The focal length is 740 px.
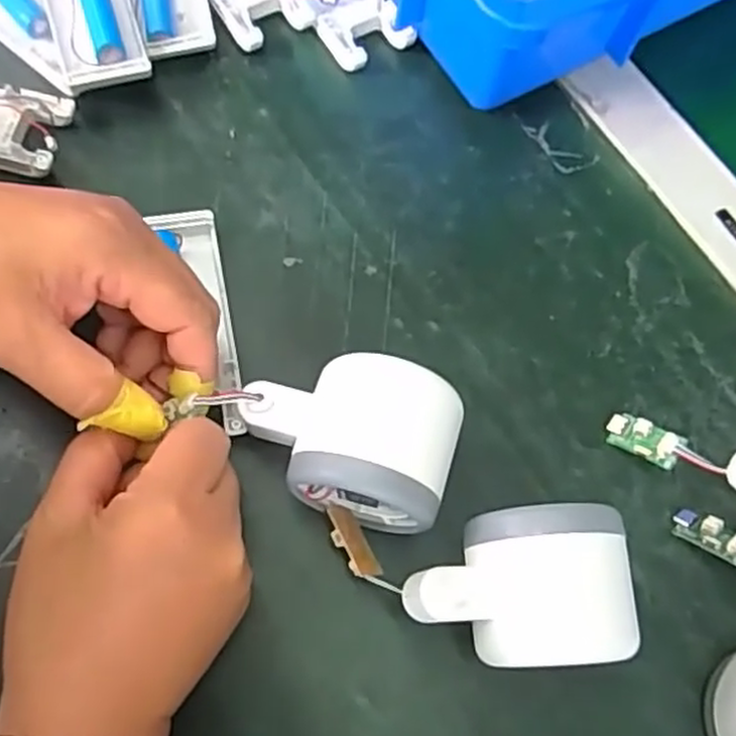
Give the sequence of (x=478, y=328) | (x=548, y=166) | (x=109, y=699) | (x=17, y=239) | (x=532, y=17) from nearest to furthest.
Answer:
(x=109, y=699), (x=17, y=239), (x=532, y=17), (x=478, y=328), (x=548, y=166)

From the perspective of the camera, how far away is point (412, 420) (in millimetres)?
273

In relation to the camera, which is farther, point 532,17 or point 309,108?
point 309,108

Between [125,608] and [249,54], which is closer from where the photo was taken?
[125,608]

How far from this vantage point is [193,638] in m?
0.236

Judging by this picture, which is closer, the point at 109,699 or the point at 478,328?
the point at 109,699

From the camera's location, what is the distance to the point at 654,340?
349mm

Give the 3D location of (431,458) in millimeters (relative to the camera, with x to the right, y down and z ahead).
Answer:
(23, 35, 271)

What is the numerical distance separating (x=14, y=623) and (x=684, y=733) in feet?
0.835

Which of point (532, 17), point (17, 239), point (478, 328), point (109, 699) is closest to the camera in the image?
point (109, 699)

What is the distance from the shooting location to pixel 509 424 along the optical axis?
1.069ft

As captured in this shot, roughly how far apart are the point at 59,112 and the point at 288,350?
154 mm

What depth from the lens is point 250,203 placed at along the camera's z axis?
1.162 ft

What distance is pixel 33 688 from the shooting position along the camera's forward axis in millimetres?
217

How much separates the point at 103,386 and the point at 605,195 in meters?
0.256

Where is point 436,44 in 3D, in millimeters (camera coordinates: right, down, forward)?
(33, -158, 384)

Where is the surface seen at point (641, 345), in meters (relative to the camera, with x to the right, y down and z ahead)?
(0.126, -0.009, 0.348)

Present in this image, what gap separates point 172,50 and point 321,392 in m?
0.196

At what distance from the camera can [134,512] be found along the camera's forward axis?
0.230 metres

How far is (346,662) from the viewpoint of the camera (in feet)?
0.922

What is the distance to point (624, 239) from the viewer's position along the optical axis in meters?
0.366

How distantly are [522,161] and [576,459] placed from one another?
0.497 ft

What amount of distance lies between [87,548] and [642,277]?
10.85 inches
